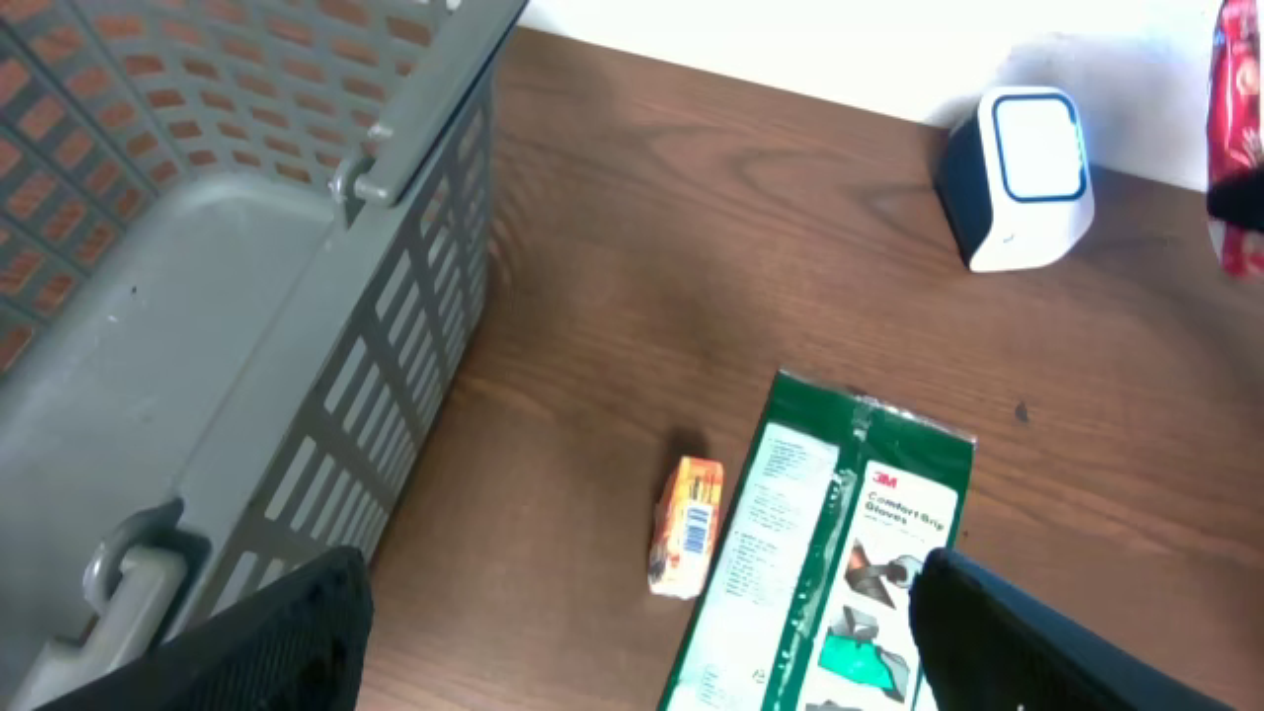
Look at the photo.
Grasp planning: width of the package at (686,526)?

approximately 34 mm

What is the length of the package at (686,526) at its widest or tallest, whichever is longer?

approximately 77 mm

